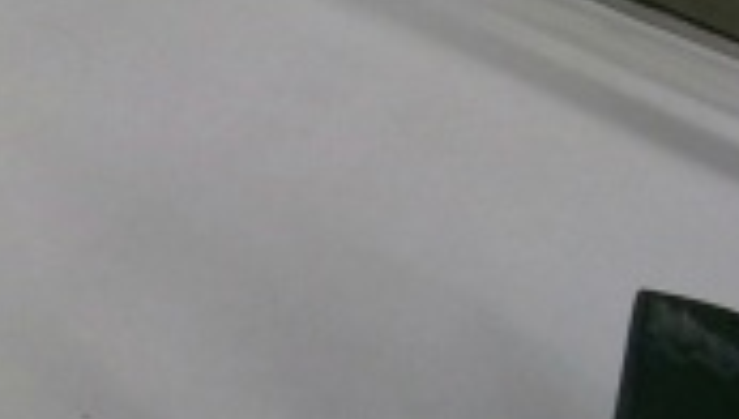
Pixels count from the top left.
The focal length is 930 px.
Estimate the real-world distance between the spot at (x=634, y=61) and the spot at (x=53, y=79). Answer in millimetres. 118
Give me the range from the camera to the spot at (x=527, y=391). Answer in millimetres. 148
I need to know which of the spot at (x=194, y=198) and the spot at (x=634, y=61) is farther from the camera. spot at (x=634, y=61)
